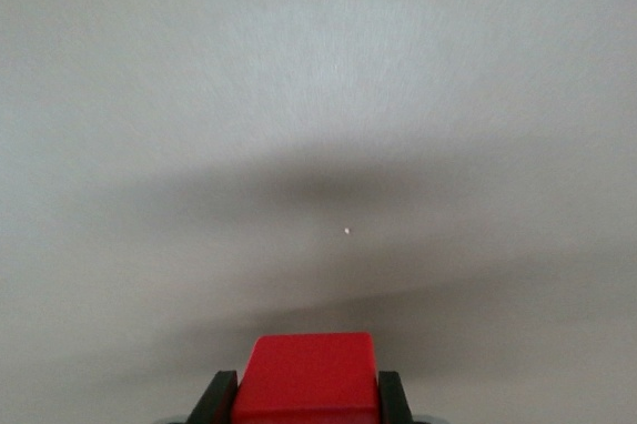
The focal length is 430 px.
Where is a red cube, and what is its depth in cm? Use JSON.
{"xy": [305, 404], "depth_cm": 13.8}
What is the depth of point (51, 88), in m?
0.192
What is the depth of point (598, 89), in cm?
19.2
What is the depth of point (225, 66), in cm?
19.0
